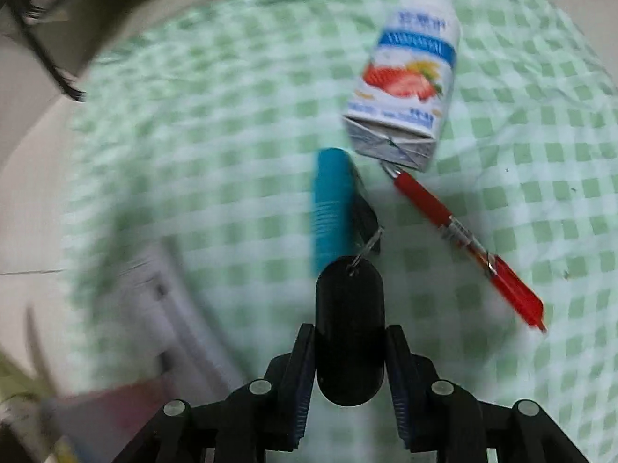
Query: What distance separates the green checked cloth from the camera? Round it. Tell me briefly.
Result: The z-distance from the camera to the green checked cloth is 5 inches.
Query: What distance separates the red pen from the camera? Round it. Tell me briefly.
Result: The z-distance from the camera to the red pen is 6 inches.
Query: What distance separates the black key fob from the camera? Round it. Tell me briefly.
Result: The z-distance from the camera to the black key fob is 4 inches.
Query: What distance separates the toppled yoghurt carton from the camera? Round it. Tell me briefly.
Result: The z-distance from the camera to the toppled yoghurt carton is 5 inches.
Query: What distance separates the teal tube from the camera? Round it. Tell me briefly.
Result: The z-distance from the camera to the teal tube is 5 inches.
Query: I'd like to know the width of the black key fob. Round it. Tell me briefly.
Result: The black key fob is approximately 1 inch in width.
